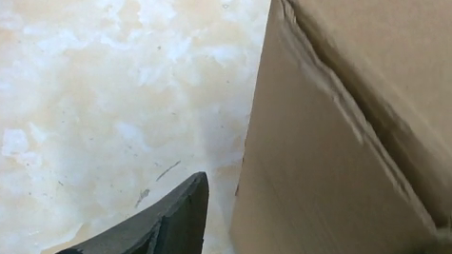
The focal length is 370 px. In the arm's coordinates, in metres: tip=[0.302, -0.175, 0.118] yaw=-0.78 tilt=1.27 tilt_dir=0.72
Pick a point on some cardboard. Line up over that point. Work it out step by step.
Cardboard: pixel (411, 129)
Where the gripper would land: (278, 183)
Offset right in the picture ≈ 0.008 m
Offset up in the picture ≈ -0.011 m, ignoring height (the point only appears above the landing spot because of the viewpoint)
Picture right, in the arm's axes = (cos(yaw), sin(yaw)) = (cos(-0.78), sin(-0.78)) = (0.711, -0.703)
Picture up, in the arm's axes = (-sin(yaw), cos(yaw)) = (0.703, 0.711)
Move = offset right × picture right + offset up × picture up = 0.008 × (0.711, -0.703) + (-0.011) × (0.703, 0.711) = (-0.002, -0.013) m
New position = tip + move = (0.302, -0.175) + (-0.002, -0.013) = (0.300, -0.188) m
Length of the move = √((-0.002)² + (-0.013)²) = 0.013 m
Already lined up (within 0.02 m)? 0.013 < 0.02, so yes
